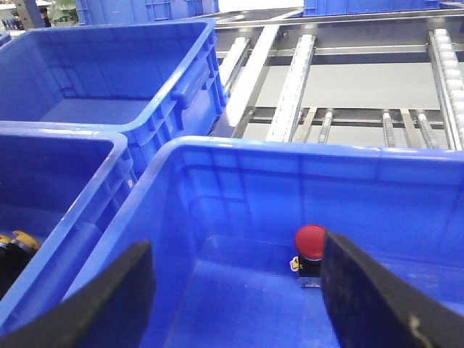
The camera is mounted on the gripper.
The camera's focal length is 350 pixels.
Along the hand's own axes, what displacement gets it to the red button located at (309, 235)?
right: 7.6 centimeters, down: 11.5 centimeters, forward: 20.3 centimeters
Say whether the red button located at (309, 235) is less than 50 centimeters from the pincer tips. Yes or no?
yes
